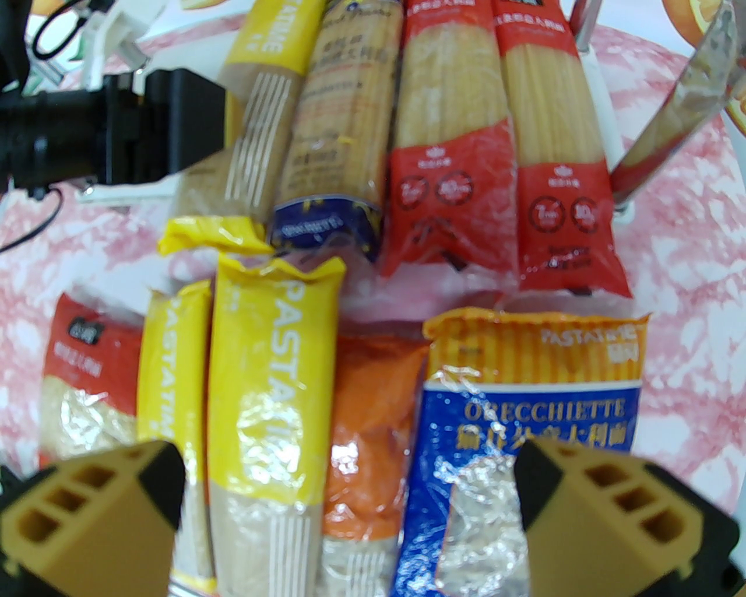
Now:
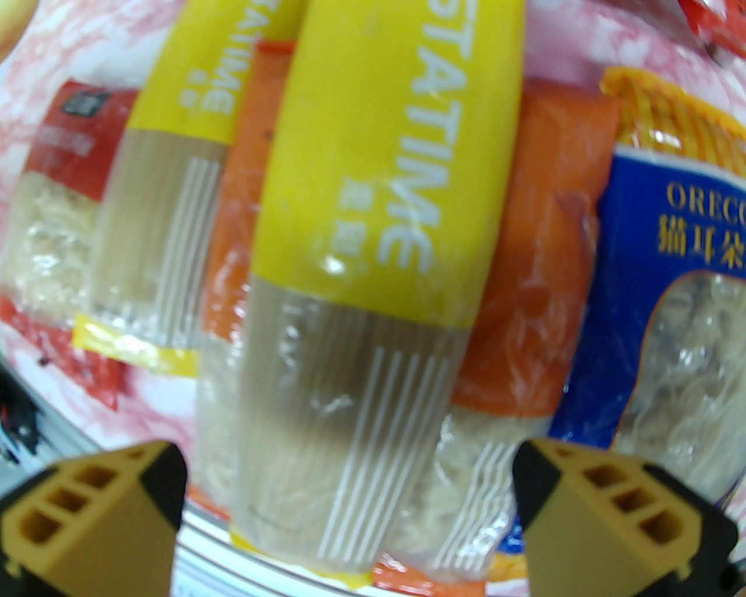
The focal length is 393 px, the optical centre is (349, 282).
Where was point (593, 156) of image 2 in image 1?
[397, 400]
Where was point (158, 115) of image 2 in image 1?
[142, 363]
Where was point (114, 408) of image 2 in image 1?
hidden
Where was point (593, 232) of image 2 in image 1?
[404, 442]
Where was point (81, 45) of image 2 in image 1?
[66, 247]
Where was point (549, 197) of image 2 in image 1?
[361, 436]
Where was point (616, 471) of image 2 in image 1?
on the gripper
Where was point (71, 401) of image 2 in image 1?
hidden
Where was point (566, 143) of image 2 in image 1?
[374, 401]
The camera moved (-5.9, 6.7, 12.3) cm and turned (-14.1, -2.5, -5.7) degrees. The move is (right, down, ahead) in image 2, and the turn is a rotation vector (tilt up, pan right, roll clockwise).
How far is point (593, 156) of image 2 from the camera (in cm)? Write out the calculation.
In image 1: (397, 400)
Lens distortion: too large to triangulate
Estimated depth ≈ 12.3 cm
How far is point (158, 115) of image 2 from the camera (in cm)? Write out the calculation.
In image 1: (142, 363)
Lens distortion: too large to triangulate
Estimated depth ≈ 17.4 cm
